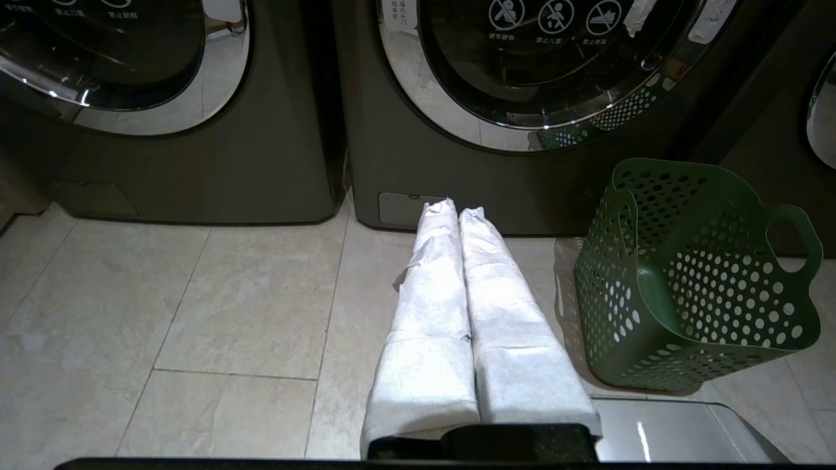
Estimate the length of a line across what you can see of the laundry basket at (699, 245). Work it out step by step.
Real size ≈ 43.1 cm
Opposite edges: (694, 388), (702, 164)
Size in pixels = √((702 − 694)² + (388 − 164)²) = 224 px
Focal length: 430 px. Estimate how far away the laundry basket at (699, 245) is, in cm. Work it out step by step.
Distance from the camera = focal length × real size / size in pixels = 430 × 43.1 / 224 = 82.7 cm
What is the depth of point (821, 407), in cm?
86.3
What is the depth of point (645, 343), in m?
0.67
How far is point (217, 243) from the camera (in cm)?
105.7
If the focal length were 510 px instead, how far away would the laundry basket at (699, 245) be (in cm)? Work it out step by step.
Distance from the camera = focal length × real size / size in pixels = 510 × 43.1 / 224 = 98.1 cm
